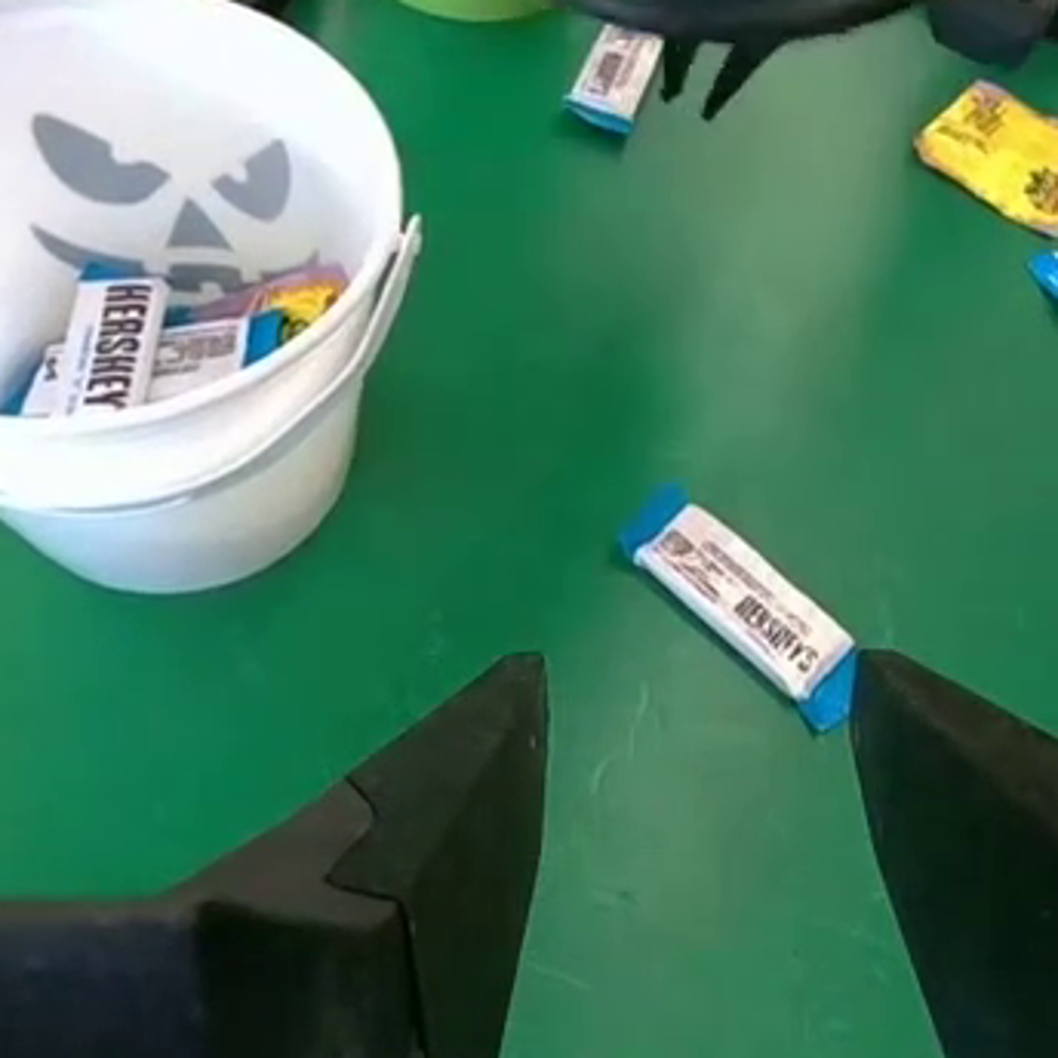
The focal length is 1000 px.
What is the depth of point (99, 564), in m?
0.287
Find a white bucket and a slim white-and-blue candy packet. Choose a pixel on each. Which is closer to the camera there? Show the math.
White bucket: pixel (44, 124), depth ≈ 28.4 cm
Slim white-and-blue candy packet: pixel (681, 539), depth ≈ 33.4 cm
Depths: 28.4 < 33.4
Closer to the camera: white bucket
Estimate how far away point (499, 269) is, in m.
0.389
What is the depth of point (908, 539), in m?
0.357
